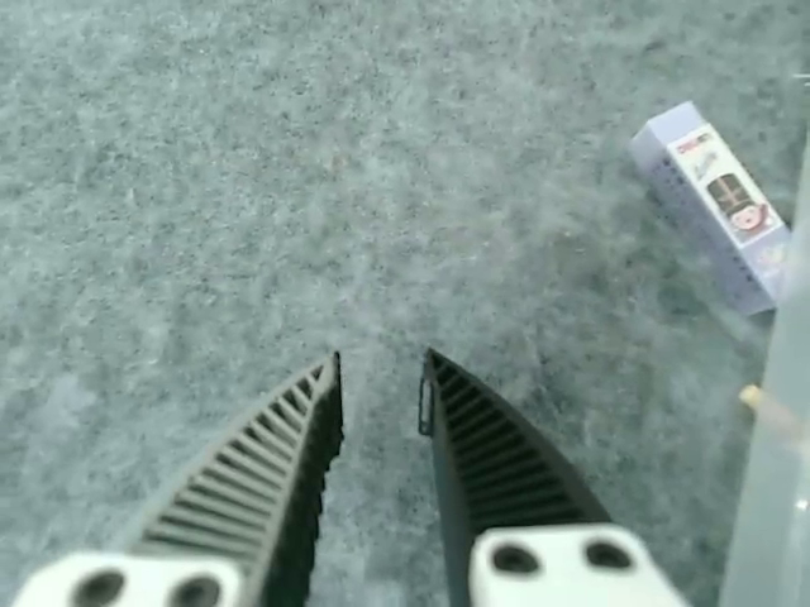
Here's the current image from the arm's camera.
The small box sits 16 cm from the camera.
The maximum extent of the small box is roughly 6 cm.
